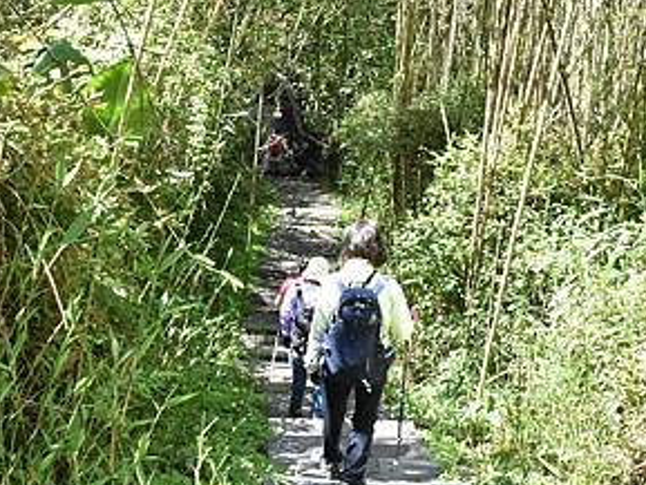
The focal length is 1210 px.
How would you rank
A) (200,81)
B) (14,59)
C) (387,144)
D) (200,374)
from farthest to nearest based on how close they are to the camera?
1. (387,144)
2. (200,81)
3. (200,374)
4. (14,59)

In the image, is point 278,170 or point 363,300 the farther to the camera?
point 278,170

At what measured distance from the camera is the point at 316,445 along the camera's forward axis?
4846 millimetres

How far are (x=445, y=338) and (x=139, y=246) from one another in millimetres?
3193

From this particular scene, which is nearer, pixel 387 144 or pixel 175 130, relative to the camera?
pixel 175 130

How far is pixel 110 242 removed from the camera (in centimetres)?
270

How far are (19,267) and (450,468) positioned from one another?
2.73 metres

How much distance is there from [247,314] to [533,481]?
9.08ft

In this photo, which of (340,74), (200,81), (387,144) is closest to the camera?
(200,81)

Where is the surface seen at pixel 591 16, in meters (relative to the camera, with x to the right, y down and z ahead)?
(1.25, -1.06, 5.63)

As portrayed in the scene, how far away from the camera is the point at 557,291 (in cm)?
478

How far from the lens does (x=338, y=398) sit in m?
4.28

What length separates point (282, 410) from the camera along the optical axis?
17.9 feet

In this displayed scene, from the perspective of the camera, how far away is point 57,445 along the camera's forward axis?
7.01 ft

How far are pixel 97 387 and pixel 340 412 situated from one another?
197cm

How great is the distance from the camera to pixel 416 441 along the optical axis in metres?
5.17

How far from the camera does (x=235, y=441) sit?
13.5 feet

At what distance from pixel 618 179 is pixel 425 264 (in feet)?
3.62

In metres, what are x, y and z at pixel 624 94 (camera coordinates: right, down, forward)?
(1.39, -0.68, 5.59)

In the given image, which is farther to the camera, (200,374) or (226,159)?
(226,159)

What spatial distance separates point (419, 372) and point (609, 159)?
1.37m

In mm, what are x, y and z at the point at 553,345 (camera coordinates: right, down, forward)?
(835, 371, 4452)

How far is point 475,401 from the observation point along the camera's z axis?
5077 millimetres
